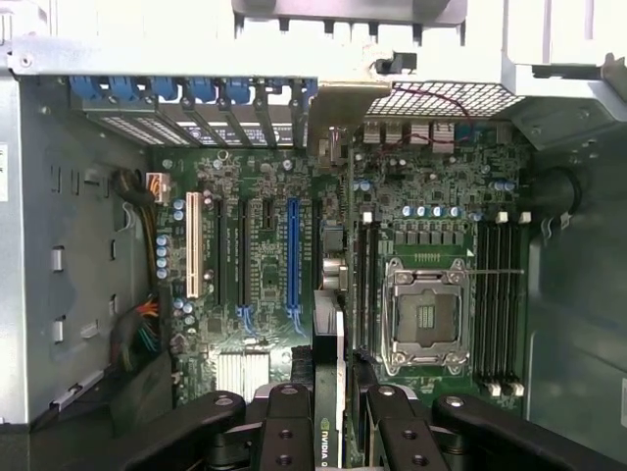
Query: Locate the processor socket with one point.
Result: (423, 317)
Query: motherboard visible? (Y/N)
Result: Y
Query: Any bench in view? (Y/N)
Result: N
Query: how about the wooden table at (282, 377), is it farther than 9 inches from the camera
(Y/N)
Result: not in view
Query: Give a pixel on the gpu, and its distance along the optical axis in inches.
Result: (332, 352), 5.0 inches
